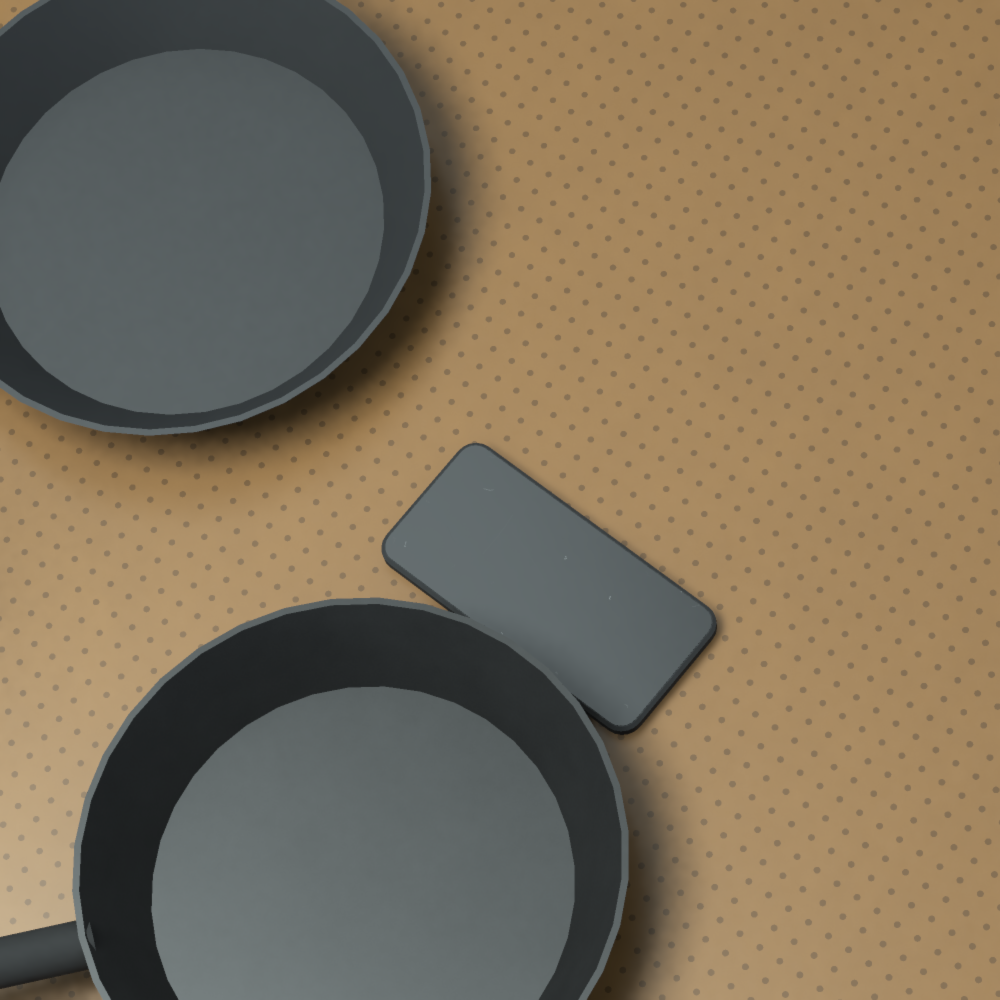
**Question:** How far is the phone at pixel <550, 585> from where the picture was taken? Roughly is fine. Don't use digits.
**Answer:** Two hundred centimetres.

**Question:** Please verify whether the lens is less than 85 centimetres from the point at <995, 427>. Write 1 for yes and 0 for no.
**Answer:** 0

**Question:** For this image, determine the depth of the point at <195, 253>. Roughly is fine. Don't use digits.
**Answer:** Two hundred eight centimetres.

